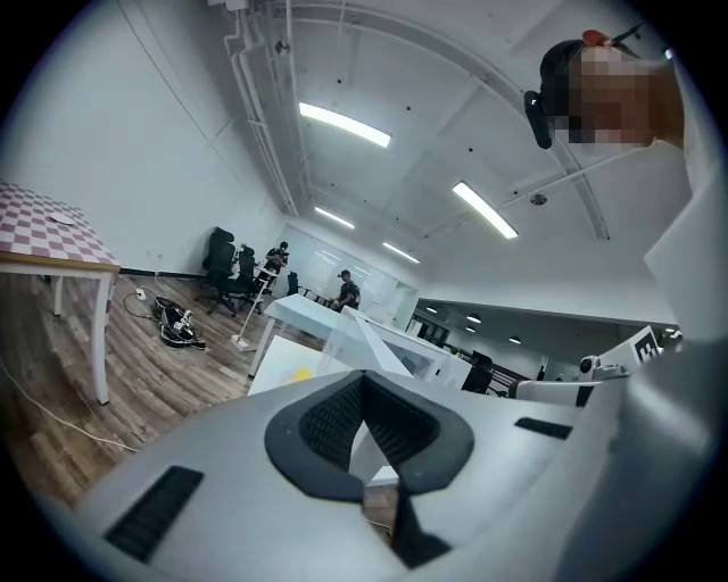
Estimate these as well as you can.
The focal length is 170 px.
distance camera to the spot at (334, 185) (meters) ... 4.51
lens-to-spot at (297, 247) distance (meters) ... 5.37
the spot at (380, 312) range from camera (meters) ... 0.53
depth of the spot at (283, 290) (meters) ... 5.04
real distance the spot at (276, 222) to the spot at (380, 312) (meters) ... 5.61
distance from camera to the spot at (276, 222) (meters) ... 4.93
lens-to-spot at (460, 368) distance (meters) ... 0.50
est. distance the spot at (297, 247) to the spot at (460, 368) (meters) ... 5.67
